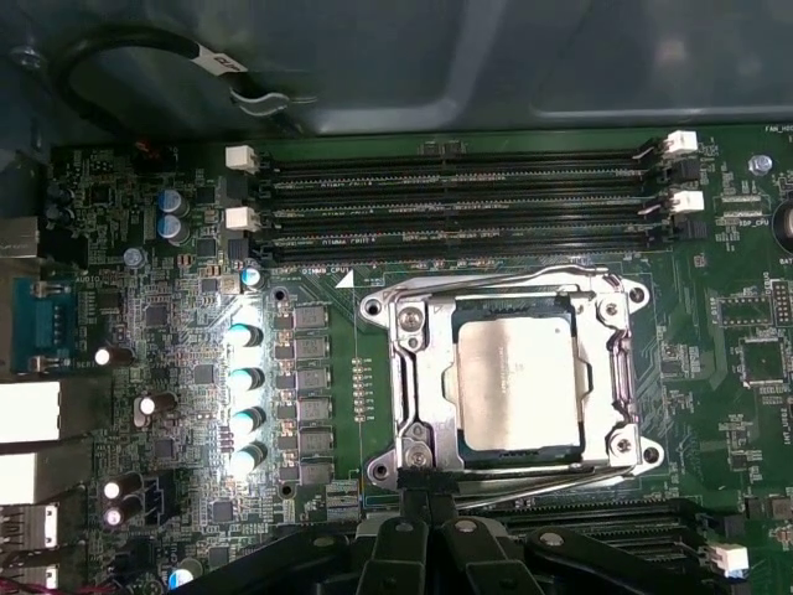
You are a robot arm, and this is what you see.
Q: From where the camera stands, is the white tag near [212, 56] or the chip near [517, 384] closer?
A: The white tag
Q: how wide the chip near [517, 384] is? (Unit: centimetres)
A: 4.1 centimetres
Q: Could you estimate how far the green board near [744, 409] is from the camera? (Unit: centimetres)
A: 17.5 centimetres
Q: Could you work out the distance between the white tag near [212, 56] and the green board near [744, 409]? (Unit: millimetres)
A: 210 millimetres
